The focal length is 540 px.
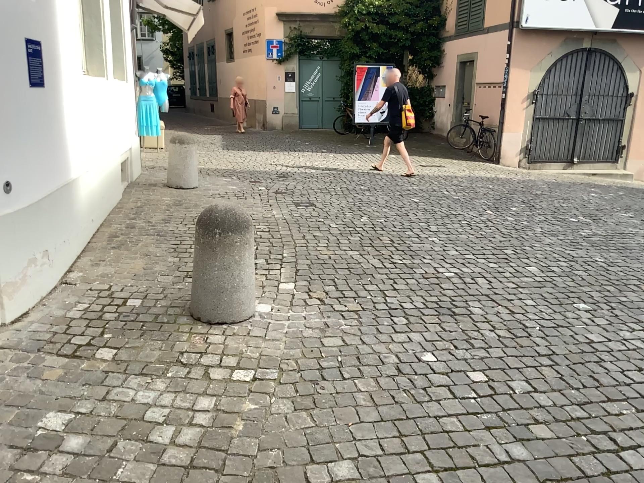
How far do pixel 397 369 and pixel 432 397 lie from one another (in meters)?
0.27

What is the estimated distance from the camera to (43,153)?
330 cm

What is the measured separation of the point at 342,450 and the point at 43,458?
1127 mm

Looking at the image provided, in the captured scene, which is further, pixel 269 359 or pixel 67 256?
pixel 67 256

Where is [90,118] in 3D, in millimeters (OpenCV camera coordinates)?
(-1968, -1075, 4660)

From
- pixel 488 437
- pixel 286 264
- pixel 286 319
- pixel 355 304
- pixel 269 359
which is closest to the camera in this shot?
pixel 488 437

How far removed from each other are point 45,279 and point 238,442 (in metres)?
1.86

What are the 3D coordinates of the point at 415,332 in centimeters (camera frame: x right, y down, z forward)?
(59, 54, 319)

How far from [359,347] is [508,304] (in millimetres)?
1345

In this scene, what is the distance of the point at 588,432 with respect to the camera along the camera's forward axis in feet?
7.72

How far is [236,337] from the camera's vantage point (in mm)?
2980

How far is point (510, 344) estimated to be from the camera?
3109 millimetres

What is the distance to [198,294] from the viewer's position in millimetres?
3135

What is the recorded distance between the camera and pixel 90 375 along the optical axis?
2.53 metres

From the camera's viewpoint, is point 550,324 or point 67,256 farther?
point 67,256

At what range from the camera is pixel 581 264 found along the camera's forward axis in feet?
15.8

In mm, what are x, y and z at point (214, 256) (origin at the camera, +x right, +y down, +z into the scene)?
(-584, 84, 3039)

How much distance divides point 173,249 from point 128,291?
0.98 metres

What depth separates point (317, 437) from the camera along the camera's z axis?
2184 millimetres

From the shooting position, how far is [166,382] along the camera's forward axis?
8.23ft

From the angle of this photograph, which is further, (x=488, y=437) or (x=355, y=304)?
(x=355, y=304)

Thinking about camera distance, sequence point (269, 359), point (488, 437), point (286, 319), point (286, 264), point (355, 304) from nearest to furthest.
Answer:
point (488, 437), point (269, 359), point (286, 319), point (355, 304), point (286, 264)

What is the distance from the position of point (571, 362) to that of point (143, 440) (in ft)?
7.40
